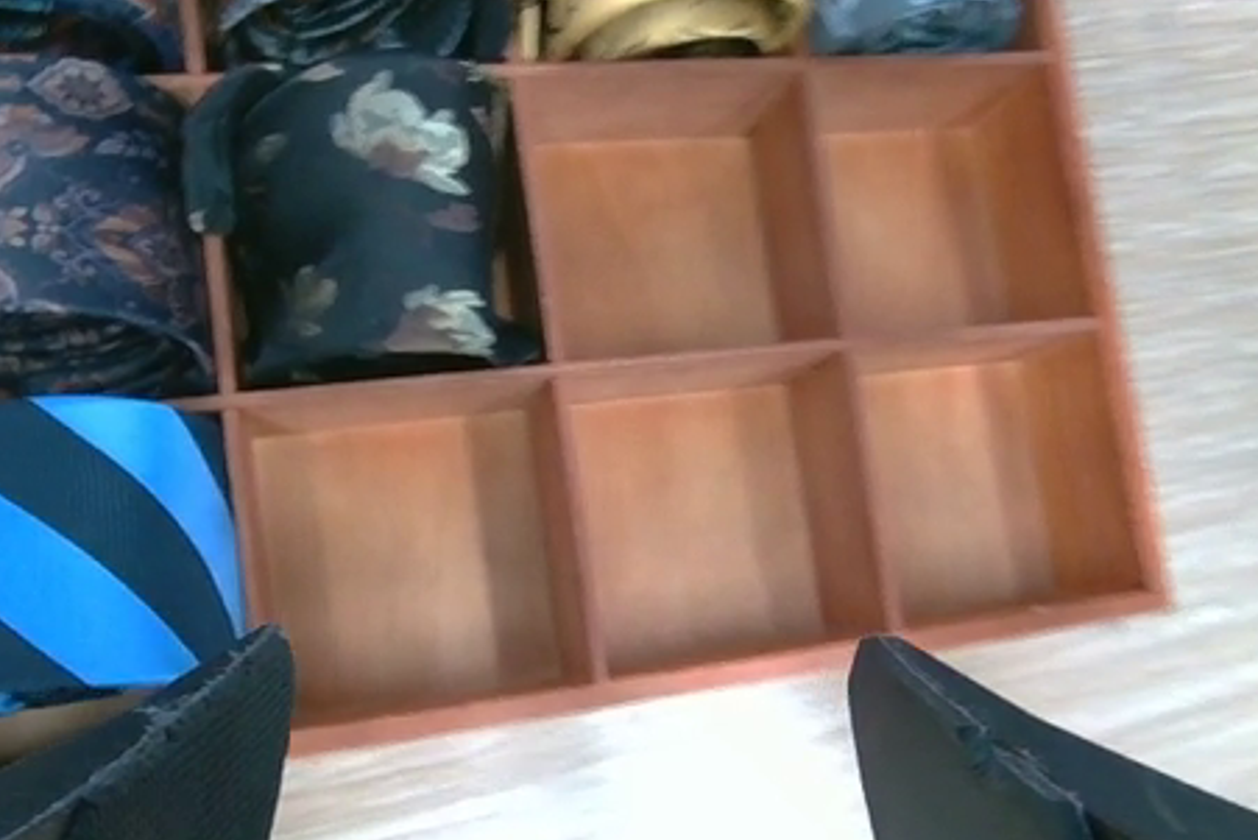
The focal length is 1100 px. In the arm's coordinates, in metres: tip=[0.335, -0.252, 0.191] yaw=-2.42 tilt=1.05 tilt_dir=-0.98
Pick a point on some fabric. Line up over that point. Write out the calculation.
Fabric: at (34, 252)
Spot straight below the gripper: (458, 681)
Error right in the picture ≈ -0.101 m
Error up in the picture ≈ 0.091 m
Picture right, in the arm's axes = (cos(yaw), sin(yaw)) = (cos(-2.42), sin(-2.42)) = (-0.751, -0.661)
Picture up, in the arm's axes = (-sin(yaw), cos(yaw)) = (0.661, -0.751)
Move = error right · picture right + error up · picture up = -0.101 · (-0.751, -0.661) + 0.091 · (0.661, -0.751) = (0.136, -0.002) m
Goal = tip + move = (0.335, -0.252) + (0.136, -0.002) = (0.471, -0.254) m
Length of the move = √(0.136² + (-0.002)²) = 0.136 m
Lined up already (within 0.02 m)? 0.136 ≥ 0.02, so no
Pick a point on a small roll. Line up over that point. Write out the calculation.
Small roll: at (344, 174)
Spot straight below the gripper: (458, 681)
Error right in the picture ≈ -0.035 m
Error up in the picture ≈ 0.111 m
Picture right, in the arm's axes = (cos(yaw), sin(yaw)) = (cos(-2.42), sin(-2.42)) = (-0.751, -0.661)
Picture up, in the arm's axes = (-sin(yaw), cos(yaw)) = (0.661, -0.751)
Move = error right · picture right + error up · picture up = -0.035 · (-0.751, -0.661) + 0.111 · (0.661, -0.751) = (0.100, -0.060) m
Goal = tip + move = (0.335, -0.252) + (0.100, -0.060) = (0.435, -0.312) m
Length of the move = √(0.100² + (-0.060)²) = 0.117 m
Lined up already (within 0.02 m)? 0.117 ≥ 0.02, so no
